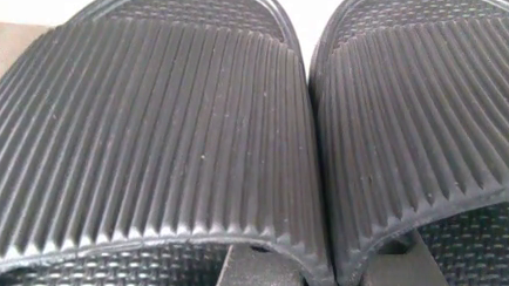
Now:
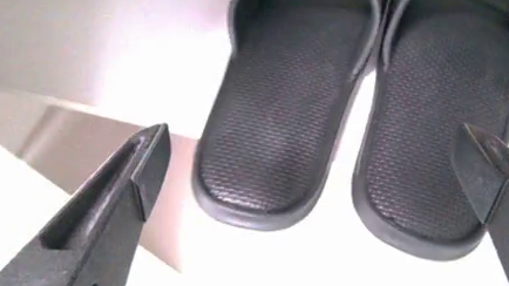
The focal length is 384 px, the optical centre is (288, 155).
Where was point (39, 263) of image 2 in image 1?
on the gripper
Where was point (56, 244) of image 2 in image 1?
on the gripper
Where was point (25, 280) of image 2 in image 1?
on the gripper
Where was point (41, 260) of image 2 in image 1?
on the gripper
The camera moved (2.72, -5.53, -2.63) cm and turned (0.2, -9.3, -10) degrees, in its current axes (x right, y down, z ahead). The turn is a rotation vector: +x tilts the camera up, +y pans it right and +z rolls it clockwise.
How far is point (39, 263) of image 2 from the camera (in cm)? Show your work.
Match in image 1: it moves with the camera, so can't triangulate
Estimated depth ≈ 7.2 cm
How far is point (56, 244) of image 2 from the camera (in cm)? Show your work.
Match in image 1: it moves with the camera, so can't triangulate
Estimated depth ≈ 7.8 cm
